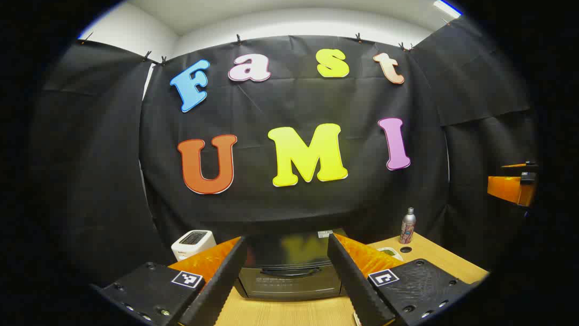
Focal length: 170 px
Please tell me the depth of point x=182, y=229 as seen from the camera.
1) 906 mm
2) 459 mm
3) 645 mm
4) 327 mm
3
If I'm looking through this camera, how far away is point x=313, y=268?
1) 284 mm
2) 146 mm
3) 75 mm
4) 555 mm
1
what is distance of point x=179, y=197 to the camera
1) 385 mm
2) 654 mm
2
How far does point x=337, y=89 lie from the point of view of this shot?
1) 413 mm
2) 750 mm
2
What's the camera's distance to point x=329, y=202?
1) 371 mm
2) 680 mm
2
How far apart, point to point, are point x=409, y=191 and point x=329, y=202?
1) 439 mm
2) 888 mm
1
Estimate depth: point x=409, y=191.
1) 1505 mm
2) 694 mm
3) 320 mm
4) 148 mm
2
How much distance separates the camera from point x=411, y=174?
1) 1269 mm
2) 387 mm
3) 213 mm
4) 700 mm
4
